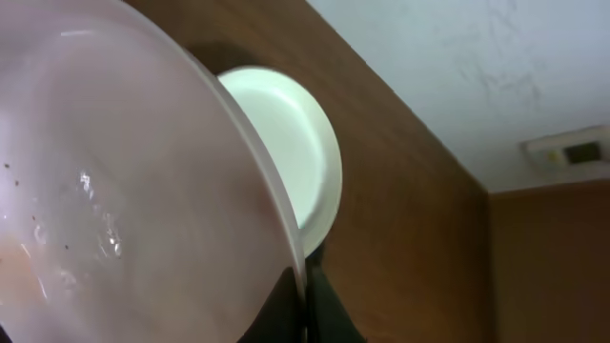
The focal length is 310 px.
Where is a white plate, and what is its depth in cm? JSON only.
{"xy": [287, 115], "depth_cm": 33.3}
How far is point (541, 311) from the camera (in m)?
0.68
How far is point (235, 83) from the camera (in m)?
0.28
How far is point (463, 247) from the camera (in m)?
0.66
